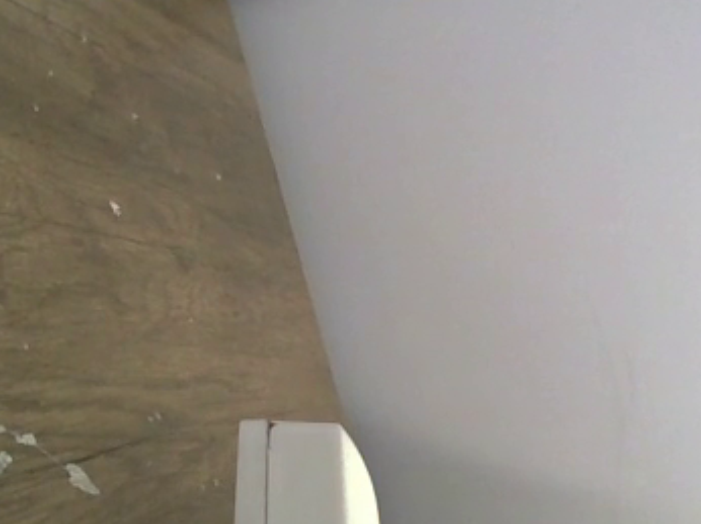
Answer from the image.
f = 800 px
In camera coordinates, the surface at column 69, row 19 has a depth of 46.0 cm.
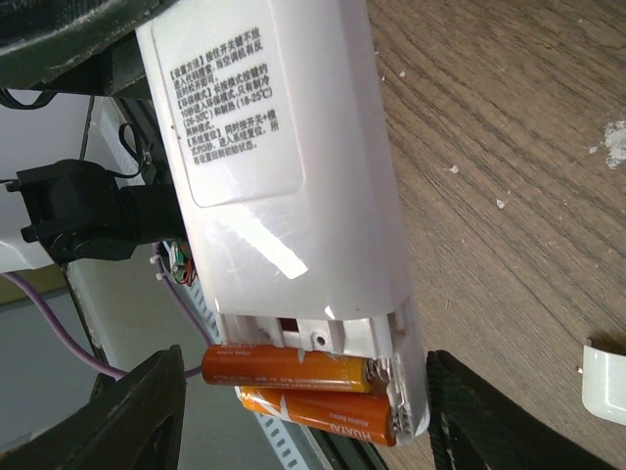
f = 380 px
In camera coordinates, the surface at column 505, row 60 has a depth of 19.7 cm.
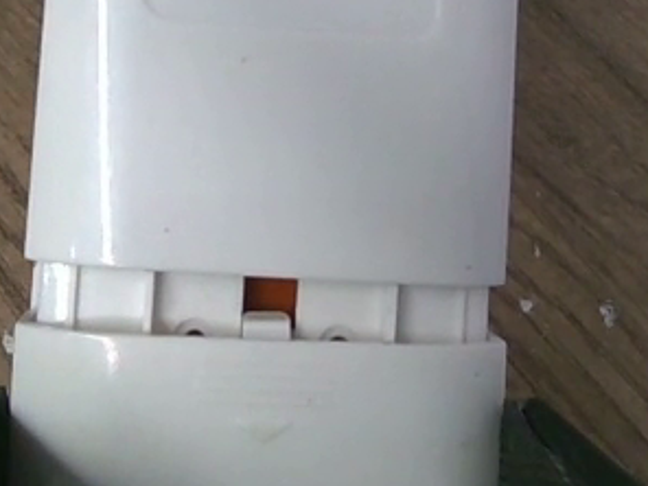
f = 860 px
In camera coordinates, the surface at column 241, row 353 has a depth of 8.7 cm.
